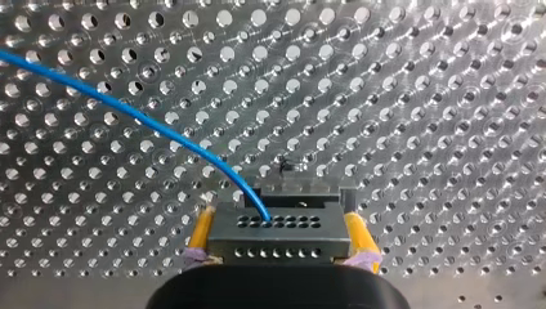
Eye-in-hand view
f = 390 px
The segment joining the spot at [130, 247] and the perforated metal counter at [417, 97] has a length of 23.7 cm.
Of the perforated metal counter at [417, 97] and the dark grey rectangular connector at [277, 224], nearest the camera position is the dark grey rectangular connector.
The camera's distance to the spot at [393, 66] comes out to 23.8 cm.
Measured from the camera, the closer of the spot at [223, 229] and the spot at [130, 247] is the spot at [223, 229].
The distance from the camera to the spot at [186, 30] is 23.2 cm.
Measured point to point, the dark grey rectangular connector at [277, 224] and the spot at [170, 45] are 16.2 cm apart.
